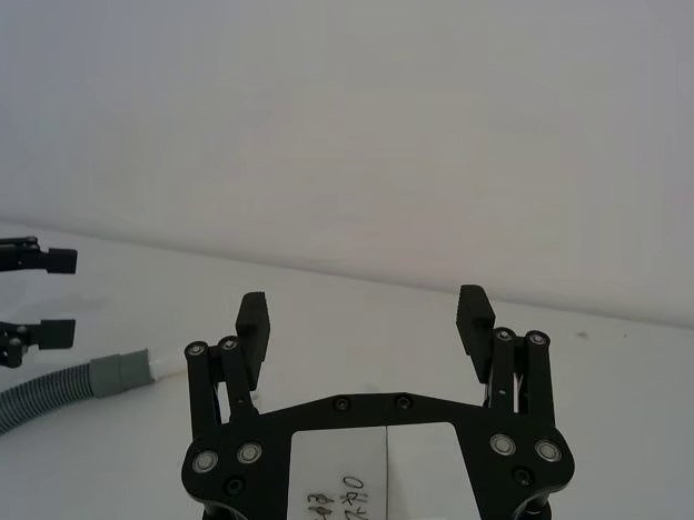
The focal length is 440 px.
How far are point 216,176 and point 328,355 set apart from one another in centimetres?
21.6

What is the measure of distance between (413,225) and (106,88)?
0.315 meters

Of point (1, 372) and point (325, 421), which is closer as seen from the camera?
point (325, 421)

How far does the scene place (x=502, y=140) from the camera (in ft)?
1.186

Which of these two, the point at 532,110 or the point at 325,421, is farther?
the point at 532,110

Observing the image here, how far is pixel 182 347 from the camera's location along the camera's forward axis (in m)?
0.324

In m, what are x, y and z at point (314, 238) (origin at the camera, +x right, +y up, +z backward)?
(-0.033, 0.022, -0.440)

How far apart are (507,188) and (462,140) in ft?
0.193

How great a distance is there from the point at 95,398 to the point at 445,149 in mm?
323

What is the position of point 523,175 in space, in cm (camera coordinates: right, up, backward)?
(15.1, 7.3, -37.2)

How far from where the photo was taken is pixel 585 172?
36.1 centimetres

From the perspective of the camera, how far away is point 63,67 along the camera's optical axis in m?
0.400

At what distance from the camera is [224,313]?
14.17 inches

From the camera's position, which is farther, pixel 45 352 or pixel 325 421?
pixel 45 352

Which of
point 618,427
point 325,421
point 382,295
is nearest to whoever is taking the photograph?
point 325,421

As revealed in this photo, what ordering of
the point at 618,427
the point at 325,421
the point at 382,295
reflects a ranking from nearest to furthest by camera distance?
the point at 325,421
the point at 618,427
the point at 382,295

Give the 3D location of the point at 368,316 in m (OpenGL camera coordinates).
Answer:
(0.018, -0.047, -0.365)

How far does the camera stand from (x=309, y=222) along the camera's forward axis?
0.433m

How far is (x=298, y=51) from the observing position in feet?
1.171

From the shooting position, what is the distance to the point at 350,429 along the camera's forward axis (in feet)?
0.371

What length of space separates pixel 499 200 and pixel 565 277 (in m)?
0.099

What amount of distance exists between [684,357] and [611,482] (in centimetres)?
15.7

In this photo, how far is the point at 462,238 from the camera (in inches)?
16.14
